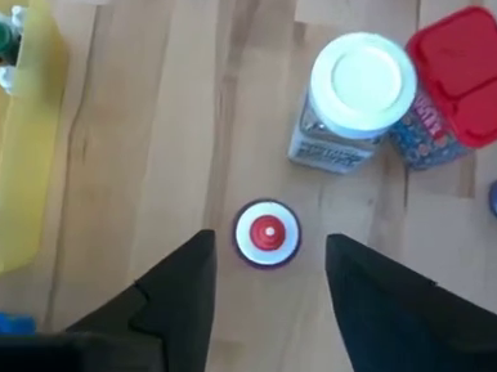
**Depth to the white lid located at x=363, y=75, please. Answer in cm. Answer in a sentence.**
The distance between the lens and the white lid located at x=363, y=75 is 17.7 centimetres.

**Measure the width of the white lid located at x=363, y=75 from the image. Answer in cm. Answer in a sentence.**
From the image, the width of the white lid located at x=363, y=75 is estimated at 4.7 centimetres.

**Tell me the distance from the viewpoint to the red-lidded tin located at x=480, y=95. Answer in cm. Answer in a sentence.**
The estimated depth of the red-lidded tin located at x=480, y=95 from the camera is 20.1 centimetres.

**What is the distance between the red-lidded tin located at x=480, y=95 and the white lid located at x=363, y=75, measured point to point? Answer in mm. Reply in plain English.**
Straight-line distance, the red-lidded tin located at x=480, y=95 to the white lid located at x=363, y=75: 69 millimetres.

